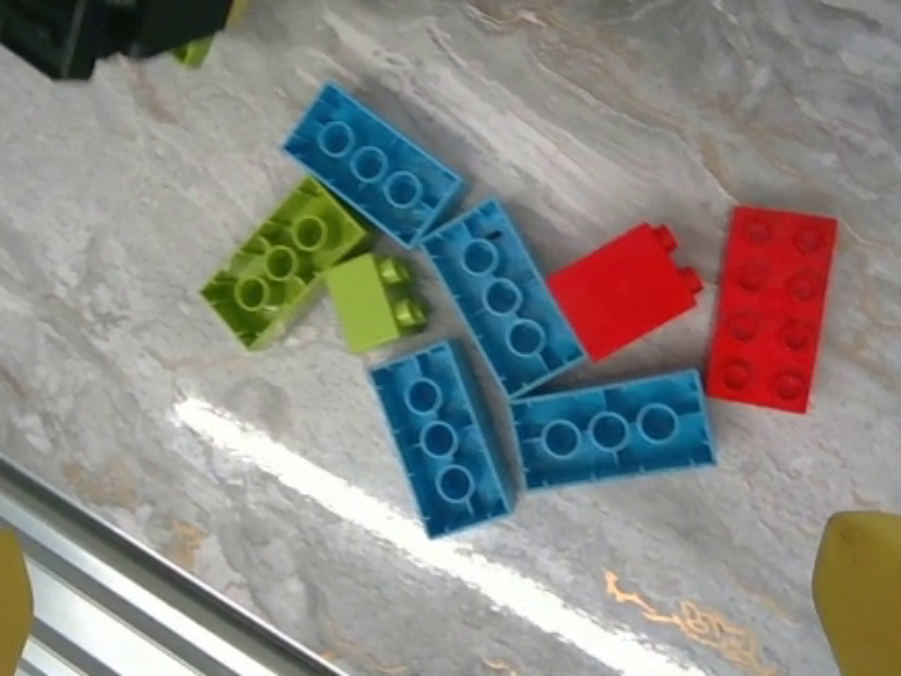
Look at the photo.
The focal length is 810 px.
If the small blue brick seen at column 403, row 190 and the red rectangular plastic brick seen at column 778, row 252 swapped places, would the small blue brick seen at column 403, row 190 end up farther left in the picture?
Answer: no
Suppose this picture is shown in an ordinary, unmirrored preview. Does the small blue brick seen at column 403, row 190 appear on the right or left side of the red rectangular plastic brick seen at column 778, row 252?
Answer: left
